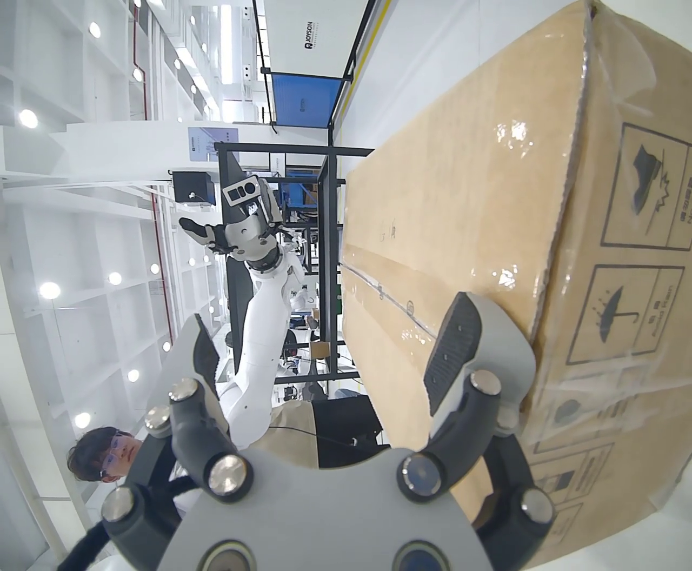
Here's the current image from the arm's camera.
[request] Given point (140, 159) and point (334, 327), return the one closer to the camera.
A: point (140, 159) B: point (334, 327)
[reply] B
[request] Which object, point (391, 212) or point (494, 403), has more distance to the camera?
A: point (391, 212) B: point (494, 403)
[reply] A
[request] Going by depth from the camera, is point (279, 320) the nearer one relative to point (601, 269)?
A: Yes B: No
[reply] B
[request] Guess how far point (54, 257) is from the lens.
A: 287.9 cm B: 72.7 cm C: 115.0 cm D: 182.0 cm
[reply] A
